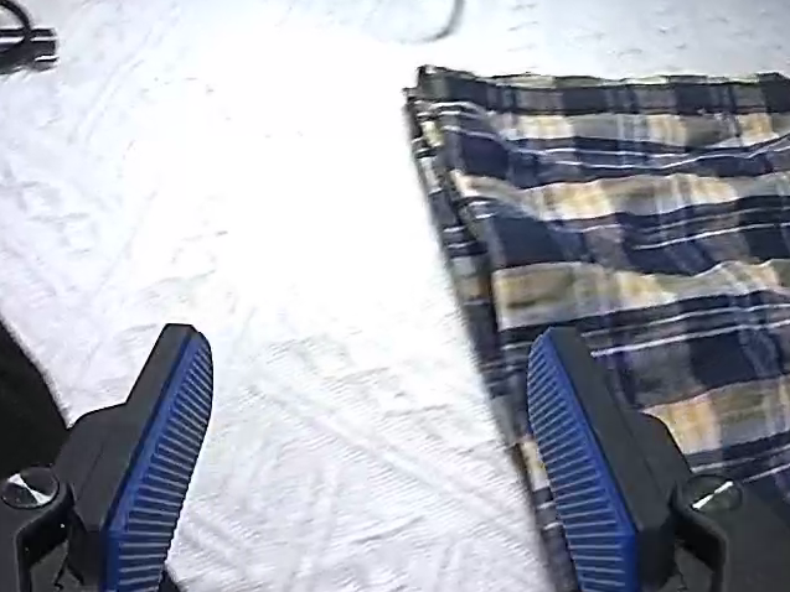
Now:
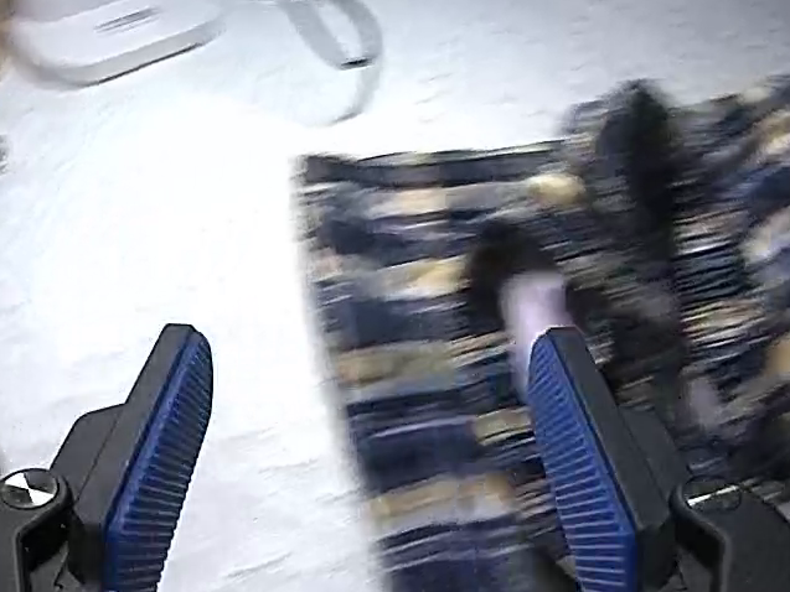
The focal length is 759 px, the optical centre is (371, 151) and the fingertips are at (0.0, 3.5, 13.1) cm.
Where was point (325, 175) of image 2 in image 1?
[448, 91]
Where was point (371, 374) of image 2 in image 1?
[523, 298]
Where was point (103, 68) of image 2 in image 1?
out of view
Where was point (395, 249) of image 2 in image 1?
[527, 173]
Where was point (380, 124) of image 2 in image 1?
[475, 46]
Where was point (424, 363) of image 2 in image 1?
[590, 285]
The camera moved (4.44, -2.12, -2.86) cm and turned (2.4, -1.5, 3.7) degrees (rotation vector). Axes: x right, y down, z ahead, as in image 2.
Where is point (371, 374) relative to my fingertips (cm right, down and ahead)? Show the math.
In image 1: (523, 298)
Lens distortion: small
With the camera's turn undone = (523, 298) rotated by (-2.4, 1.5, -3.7) degrees = (556, 321)
Shift in x = 556 - 371 = 185 px
Pixels from centre = 556 - 371 = 185 px
Depth = (focal length * move right - pixels from centre * move ahead) / shift = (759 * 4.44 - 185 * (-2.86)) / 185 = (3369.96 - (-529.1)) / 185 = 3899.06 / 185 = 21.1 cm
Right of the camera ~ 0.0 cm
Down from the camera ~ 6.4 cm
Offset = (right, down, depth) - fingertips = (0.0, 6.4, 21.1) - (0.0, 3.5, 13.1) = (0.0, 2.9, 8.0) cm
Would the fingertips close on that exact spot? no
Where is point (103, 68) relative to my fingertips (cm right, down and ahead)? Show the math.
In image 1: out of view, so can't triangulate
Depth ~ 33.7 cm
Right of the camera ~ -12.5 cm
Down from the camera ~ -3.9 cm
Offset = (right, down, depth) - fingertips = (-12.5, -3.9, 33.7) - (0.0, 3.5, 13.1) = (-12.5, -7.4, 20.6) cm
Would the fingertips close on that exact spot? no
